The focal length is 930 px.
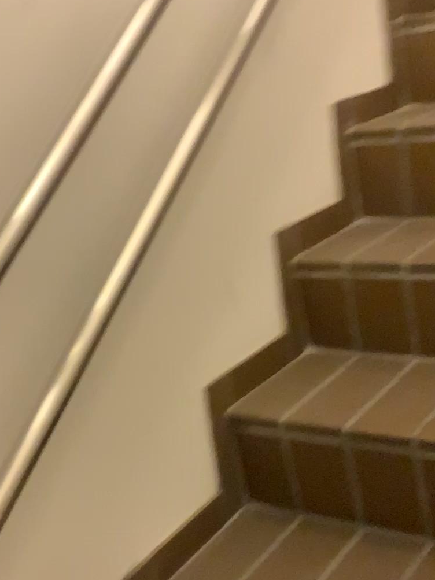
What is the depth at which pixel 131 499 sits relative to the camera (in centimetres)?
134

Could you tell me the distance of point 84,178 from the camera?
1.23 meters

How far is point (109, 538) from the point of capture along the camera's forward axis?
1.30 meters

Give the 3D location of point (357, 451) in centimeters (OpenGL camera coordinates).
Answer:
(21, -24, -141)

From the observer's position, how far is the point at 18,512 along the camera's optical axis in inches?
44.9

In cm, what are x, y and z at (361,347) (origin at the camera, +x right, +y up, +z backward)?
(25, -10, -168)

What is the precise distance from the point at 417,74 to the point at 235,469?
0.97 meters

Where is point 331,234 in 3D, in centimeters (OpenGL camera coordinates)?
(21, 10, -180)

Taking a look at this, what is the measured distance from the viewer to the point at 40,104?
1.14 meters

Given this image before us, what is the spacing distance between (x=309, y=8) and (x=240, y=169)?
1.26ft

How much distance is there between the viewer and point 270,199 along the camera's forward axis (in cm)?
164

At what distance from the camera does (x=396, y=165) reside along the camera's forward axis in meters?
1.86

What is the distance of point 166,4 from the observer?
1.36 metres

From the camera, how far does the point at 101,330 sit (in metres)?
1.17
